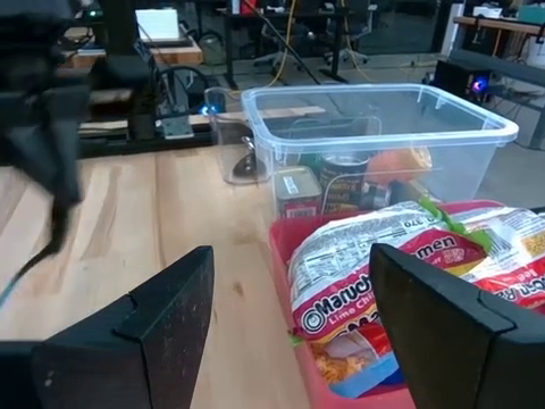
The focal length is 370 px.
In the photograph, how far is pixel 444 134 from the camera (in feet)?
1.12

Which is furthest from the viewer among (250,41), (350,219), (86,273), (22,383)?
(250,41)

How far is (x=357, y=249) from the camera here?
255mm

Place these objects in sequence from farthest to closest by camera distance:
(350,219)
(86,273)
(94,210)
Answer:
1. (94,210)
2. (86,273)
3. (350,219)

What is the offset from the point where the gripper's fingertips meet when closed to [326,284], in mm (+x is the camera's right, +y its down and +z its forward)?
(26, 33, 128)

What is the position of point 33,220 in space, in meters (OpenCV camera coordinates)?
(-0.308, 0.021, 0.468)

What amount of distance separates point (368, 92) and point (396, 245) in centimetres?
30.4

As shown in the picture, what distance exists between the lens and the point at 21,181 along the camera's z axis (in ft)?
1.83

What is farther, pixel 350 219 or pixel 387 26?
pixel 387 26

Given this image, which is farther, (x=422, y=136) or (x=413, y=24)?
(x=413, y=24)

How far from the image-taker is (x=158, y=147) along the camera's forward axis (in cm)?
66.1

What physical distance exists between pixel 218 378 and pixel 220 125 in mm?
389

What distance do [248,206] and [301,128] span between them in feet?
0.41

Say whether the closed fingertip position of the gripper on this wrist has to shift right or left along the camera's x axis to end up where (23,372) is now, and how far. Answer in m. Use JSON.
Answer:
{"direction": "left", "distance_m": 0.032}

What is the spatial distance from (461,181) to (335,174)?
14.2 cm

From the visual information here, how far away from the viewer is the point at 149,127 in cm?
65.8

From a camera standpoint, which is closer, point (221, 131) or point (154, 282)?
point (154, 282)

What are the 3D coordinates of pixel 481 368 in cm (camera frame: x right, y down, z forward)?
(3.8, 3.0, 6.8)

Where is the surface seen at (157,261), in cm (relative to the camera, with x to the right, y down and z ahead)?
(-12.7, 6.3, 40.6)

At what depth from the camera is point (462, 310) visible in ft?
0.24

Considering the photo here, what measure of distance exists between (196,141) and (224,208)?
22.6 centimetres

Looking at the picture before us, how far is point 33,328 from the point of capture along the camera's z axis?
0.32 metres

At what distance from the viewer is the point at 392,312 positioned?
4.15 inches

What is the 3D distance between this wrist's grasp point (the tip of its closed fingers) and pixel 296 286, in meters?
0.15

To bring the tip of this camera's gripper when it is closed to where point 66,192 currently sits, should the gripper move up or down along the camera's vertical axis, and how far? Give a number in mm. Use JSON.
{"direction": "up", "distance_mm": 26}

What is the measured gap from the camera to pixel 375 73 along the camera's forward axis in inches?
170.02

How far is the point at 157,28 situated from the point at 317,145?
5.859 feet
